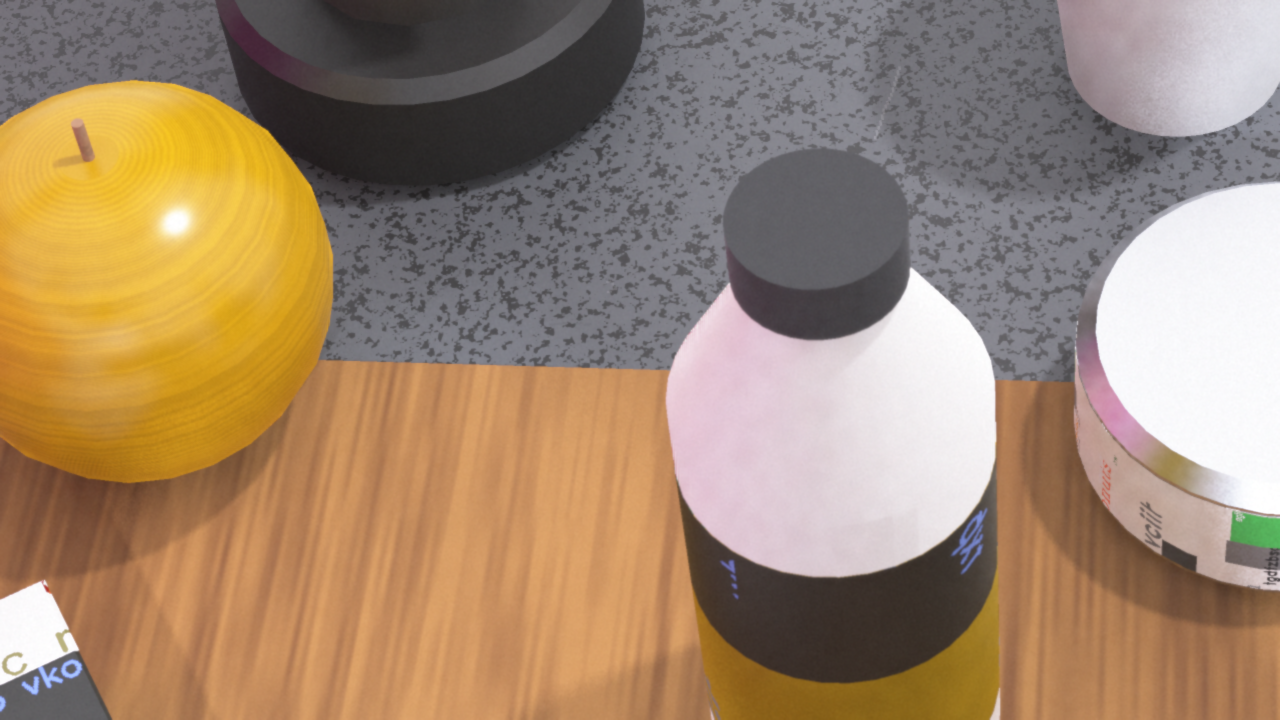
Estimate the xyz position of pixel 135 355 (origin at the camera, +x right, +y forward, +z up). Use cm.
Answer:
(-10.0, 64.3, 0.1)

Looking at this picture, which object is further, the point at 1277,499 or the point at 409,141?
the point at 409,141

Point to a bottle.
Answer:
(836,463)

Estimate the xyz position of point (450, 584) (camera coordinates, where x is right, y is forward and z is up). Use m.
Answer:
(-0.039, 0.673, -0.046)

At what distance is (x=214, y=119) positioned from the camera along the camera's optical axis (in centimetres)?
66.5

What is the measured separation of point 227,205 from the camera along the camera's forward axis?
2.135 ft

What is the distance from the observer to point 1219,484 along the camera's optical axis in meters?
0.63

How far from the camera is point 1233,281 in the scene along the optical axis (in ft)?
2.16

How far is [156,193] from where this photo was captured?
2.120 feet

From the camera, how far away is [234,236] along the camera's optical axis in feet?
2.13

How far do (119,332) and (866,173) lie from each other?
179 mm

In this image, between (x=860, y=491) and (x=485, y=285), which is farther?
(x=485, y=285)

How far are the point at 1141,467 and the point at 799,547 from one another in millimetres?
114

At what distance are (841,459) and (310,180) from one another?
24.2 centimetres

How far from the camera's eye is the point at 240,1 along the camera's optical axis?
73.6 cm

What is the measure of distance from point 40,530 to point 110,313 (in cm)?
7.3

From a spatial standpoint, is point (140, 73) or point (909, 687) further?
point (140, 73)

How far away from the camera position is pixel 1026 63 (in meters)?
0.75
